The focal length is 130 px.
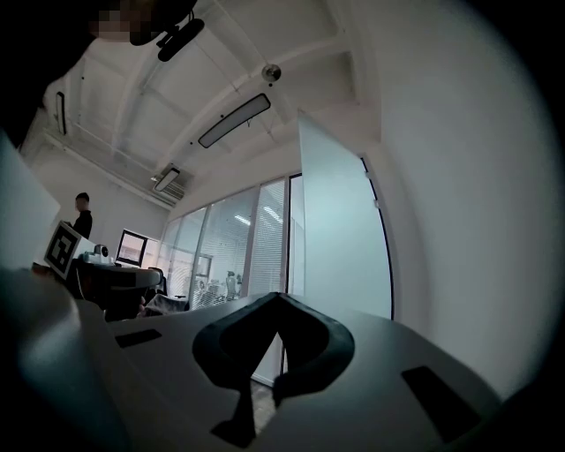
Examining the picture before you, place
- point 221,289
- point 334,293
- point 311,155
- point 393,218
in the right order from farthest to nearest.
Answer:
point 221,289, point 393,218, point 311,155, point 334,293

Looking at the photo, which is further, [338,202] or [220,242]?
[220,242]

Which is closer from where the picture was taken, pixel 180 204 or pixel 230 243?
pixel 230 243

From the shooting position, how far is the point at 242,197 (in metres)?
1.895

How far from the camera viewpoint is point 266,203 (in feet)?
5.350

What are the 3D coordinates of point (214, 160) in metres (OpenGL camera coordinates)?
(-1.657, 1.652, -2.913)

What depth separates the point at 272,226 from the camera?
1460 millimetres

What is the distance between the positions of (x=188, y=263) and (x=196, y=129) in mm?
2474

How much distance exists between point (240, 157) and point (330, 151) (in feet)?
6.948

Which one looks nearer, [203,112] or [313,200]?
[313,200]

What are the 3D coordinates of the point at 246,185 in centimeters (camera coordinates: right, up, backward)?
(-53.0, 61.9, -193.2)

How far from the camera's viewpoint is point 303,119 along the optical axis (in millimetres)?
757

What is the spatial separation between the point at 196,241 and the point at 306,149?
233.2 cm

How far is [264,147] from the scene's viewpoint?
2116mm

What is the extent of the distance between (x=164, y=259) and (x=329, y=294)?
396.9cm

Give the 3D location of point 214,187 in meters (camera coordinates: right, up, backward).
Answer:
(-1.332, 0.783, -2.445)

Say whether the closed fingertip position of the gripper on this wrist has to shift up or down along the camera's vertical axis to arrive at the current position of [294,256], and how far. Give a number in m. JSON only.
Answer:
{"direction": "down", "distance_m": 0.233}

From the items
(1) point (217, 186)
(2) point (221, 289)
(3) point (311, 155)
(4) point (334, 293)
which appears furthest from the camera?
(1) point (217, 186)

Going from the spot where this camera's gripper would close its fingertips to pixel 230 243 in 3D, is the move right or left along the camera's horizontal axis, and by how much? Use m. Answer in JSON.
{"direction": "left", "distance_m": 0.664}

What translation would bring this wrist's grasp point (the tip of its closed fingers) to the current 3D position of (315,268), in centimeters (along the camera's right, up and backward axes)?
(11.7, -8.4, -31.2)

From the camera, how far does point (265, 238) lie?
4.755 feet

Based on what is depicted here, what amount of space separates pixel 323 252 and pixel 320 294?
14.6cm

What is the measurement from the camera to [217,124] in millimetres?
1355

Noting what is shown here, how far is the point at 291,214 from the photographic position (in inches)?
56.43

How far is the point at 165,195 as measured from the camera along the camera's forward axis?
10.539 ft

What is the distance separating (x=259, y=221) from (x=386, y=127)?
1.679 meters

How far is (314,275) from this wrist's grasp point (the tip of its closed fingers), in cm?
33.8
